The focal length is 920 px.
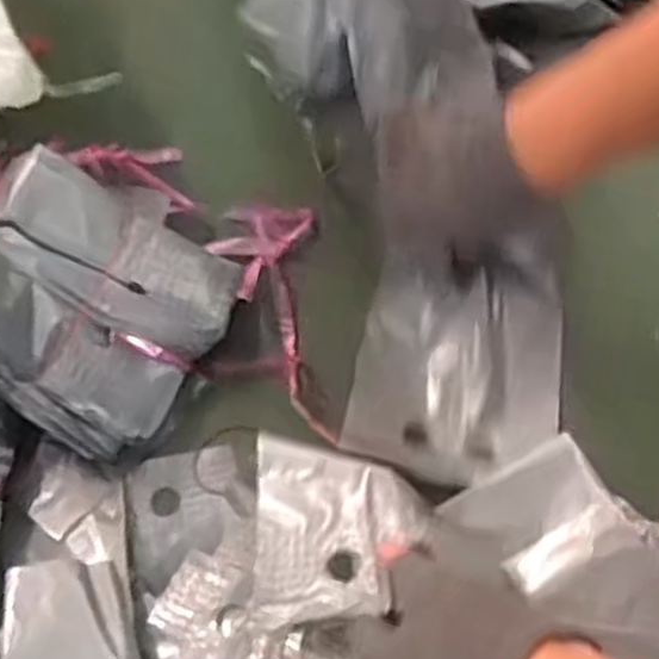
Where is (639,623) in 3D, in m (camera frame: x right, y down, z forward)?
(0.177, 0.169, 0.522)

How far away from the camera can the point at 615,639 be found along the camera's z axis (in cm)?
52.3

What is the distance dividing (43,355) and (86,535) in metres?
0.12

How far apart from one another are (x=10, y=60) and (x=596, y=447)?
543mm

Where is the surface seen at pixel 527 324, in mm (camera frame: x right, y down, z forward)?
(137, -3, 632)

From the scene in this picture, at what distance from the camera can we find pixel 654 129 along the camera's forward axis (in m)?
0.43

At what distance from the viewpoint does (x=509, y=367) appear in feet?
2.04

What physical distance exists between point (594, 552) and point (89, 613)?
290 millimetres

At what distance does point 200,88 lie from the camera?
0.75 metres

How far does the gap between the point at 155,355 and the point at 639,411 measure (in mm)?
406

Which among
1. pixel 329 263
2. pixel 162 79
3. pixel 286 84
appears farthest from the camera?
pixel 162 79

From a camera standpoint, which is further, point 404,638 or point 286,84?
point 286,84

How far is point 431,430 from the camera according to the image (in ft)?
2.00

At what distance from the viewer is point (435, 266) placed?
0.64m

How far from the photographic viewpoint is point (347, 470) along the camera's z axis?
21.52 inches

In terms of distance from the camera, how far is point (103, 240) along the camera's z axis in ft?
1.91

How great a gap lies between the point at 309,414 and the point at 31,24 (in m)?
0.39

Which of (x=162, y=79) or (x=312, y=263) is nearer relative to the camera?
(x=312, y=263)

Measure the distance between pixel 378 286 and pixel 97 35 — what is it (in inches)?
12.06

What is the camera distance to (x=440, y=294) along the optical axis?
2.097 ft

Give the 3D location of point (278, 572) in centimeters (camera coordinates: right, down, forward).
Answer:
(-2.8, 13.5, 51.8)

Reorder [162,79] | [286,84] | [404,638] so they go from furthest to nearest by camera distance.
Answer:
1. [162,79]
2. [286,84]
3. [404,638]

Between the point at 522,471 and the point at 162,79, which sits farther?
the point at 162,79
